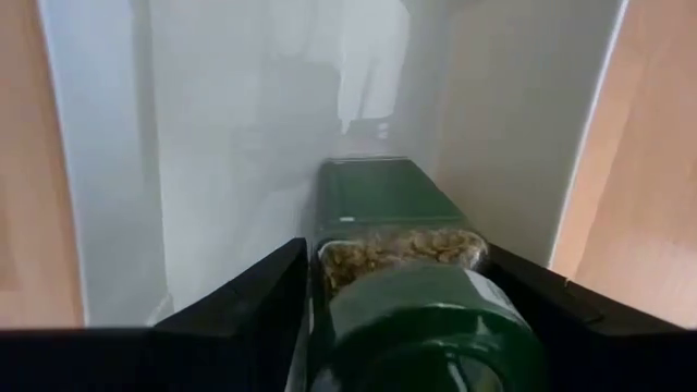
Relative to my fingertips, how far to the side is the green lid at <424, 326>?
Answer:
right by 0.2 cm
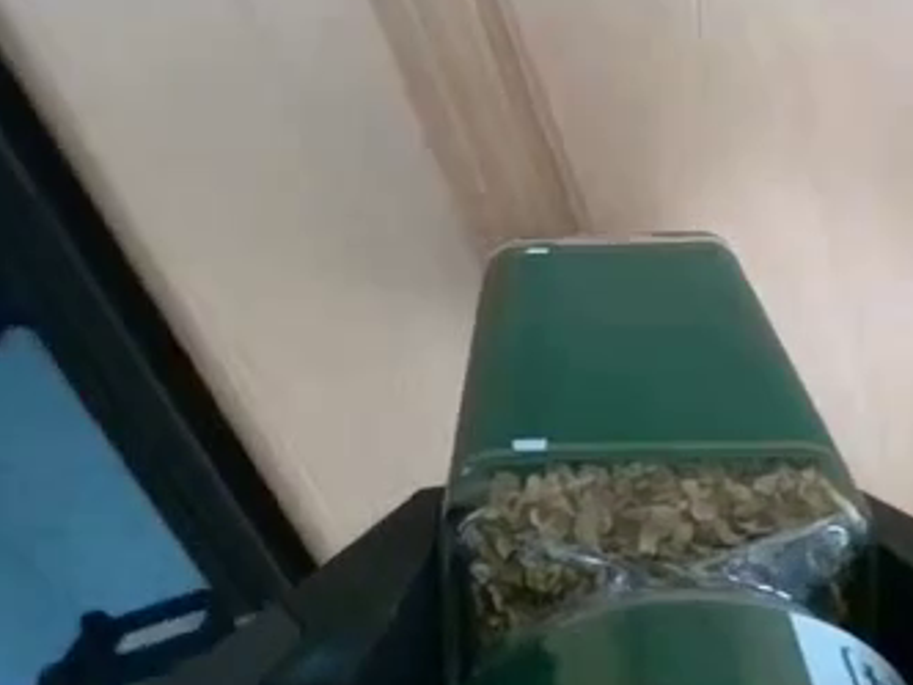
Relative to my fingertips, how far to the side is the green-lidded jar at <631, 480>?
Answer:
left by 0.4 cm
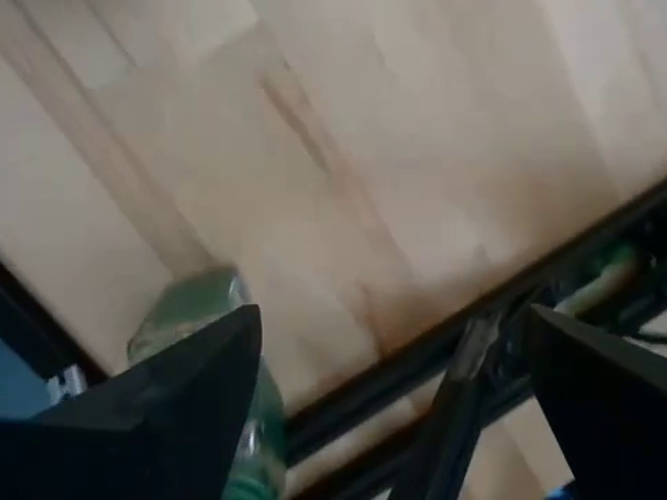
Relative to my fingertips, how far to the side is the green-lidded round jar at <198, 300>?
Answer:
left by 8.8 cm
